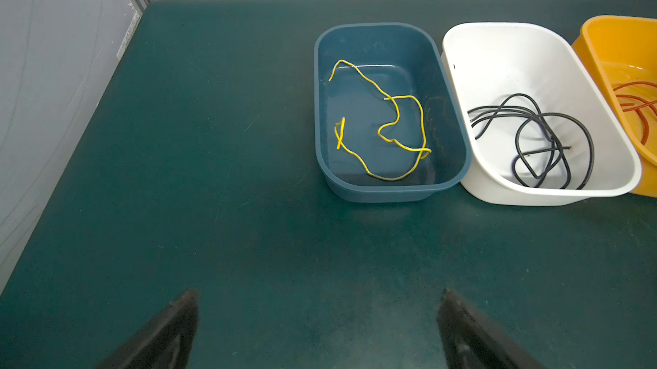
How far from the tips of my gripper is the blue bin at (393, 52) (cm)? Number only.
37.8
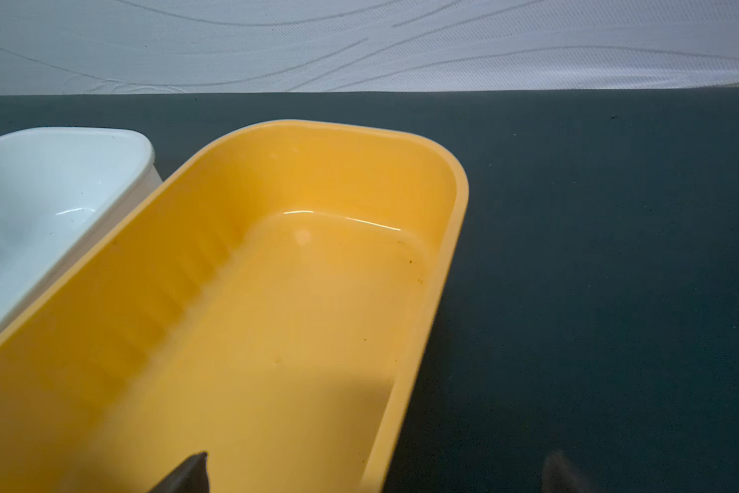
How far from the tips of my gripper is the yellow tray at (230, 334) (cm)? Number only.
13.8
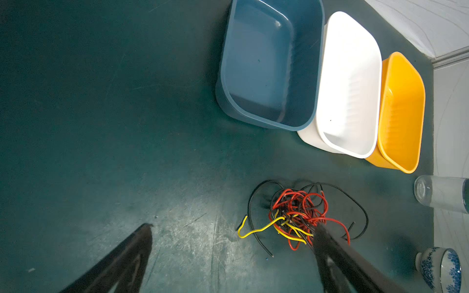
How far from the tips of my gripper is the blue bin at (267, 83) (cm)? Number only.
26.9
